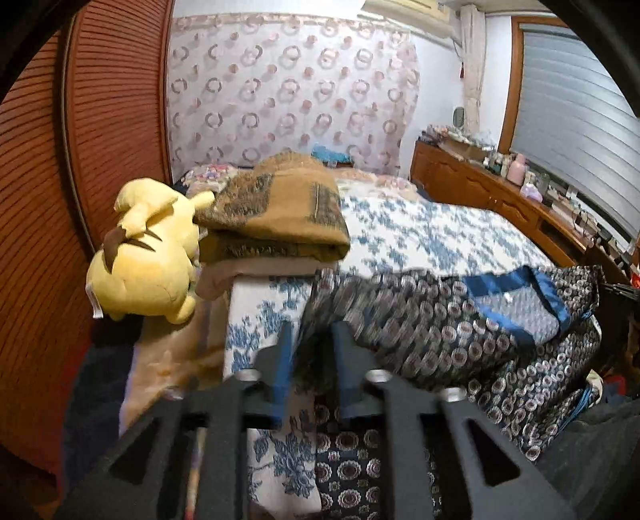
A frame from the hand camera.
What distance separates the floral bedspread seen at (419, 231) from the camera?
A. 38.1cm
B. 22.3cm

A. 38.1cm

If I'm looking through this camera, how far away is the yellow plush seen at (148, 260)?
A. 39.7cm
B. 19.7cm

A. 39.7cm

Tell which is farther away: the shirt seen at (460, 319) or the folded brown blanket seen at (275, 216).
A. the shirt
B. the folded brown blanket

B. the folded brown blanket

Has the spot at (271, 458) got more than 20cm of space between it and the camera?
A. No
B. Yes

A. No

